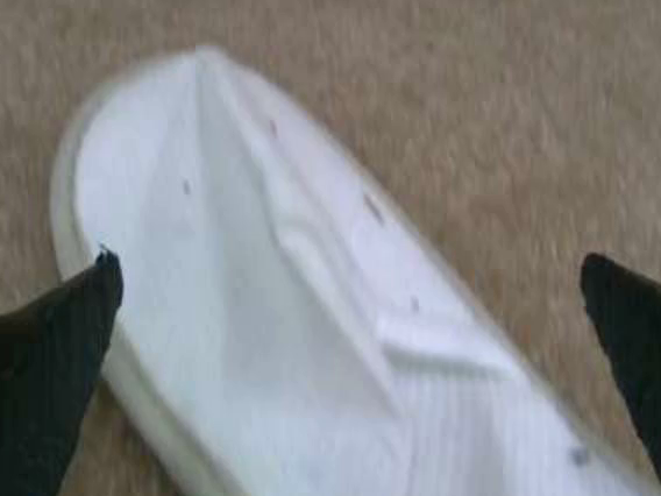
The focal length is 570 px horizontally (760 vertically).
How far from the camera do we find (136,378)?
15.0 cm

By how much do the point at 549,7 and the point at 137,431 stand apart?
0.330 m

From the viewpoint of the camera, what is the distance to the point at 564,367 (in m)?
0.198

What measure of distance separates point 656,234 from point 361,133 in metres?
0.134

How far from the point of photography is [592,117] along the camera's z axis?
30.2 centimetres

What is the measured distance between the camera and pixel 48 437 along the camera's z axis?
0.282ft

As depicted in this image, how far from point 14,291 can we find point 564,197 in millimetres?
226

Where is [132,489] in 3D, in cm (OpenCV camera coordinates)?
(-5.5, 5.0, 15.1)

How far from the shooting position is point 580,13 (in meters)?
0.375

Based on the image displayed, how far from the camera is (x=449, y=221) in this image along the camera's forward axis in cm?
23.7

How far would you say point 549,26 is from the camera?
0.357 metres

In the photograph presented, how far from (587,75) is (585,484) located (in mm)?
227

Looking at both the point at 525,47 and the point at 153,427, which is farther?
the point at 525,47

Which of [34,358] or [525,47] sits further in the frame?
[525,47]

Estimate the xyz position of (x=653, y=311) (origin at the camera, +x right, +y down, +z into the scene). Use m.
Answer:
(0.058, 0.009, 0.102)

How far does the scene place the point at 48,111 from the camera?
0.235 m

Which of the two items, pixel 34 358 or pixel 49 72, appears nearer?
pixel 34 358

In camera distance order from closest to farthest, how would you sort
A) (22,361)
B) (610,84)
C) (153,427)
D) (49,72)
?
(22,361) < (153,427) < (49,72) < (610,84)

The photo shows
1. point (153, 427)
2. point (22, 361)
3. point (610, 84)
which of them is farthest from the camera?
point (610, 84)

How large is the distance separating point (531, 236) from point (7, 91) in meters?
0.228

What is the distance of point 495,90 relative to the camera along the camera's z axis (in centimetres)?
30.4

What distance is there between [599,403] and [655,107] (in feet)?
0.601

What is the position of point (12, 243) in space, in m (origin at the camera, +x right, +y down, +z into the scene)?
(-0.113, -0.001, 0.193)
